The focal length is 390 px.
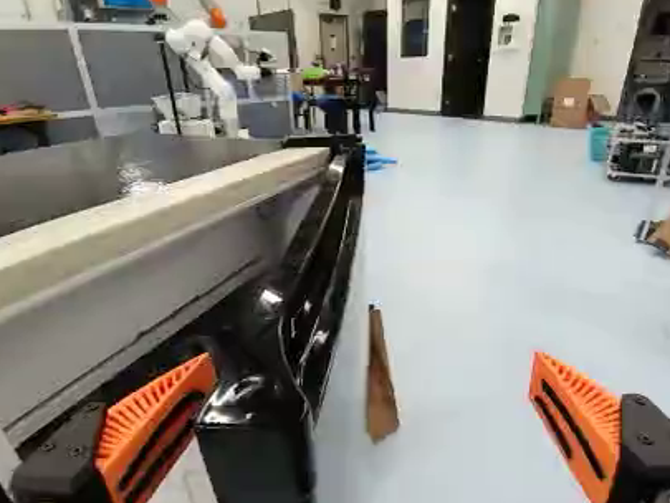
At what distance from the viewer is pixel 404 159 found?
4.190 m

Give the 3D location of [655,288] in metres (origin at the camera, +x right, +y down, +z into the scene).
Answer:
(1.436, 0.164, 1.615)

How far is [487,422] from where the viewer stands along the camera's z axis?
1.025 m

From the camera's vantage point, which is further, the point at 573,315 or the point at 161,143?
the point at 573,315

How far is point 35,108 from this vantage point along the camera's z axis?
101.13 inches

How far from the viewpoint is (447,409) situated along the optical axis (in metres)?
1.080

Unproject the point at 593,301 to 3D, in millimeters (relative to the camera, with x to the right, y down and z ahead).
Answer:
(1085, 212, 1544)

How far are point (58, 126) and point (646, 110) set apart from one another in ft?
16.697

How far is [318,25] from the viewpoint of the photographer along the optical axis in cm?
786.5

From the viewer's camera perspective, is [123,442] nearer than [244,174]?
Yes

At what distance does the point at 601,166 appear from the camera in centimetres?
362.2

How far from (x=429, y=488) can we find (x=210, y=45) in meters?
2.601

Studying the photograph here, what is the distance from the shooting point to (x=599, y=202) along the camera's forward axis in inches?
106.17

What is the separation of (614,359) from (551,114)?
5.911m

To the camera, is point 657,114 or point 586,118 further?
point 586,118

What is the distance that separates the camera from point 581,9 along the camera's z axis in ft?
19.668

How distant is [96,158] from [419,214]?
230.7 cm
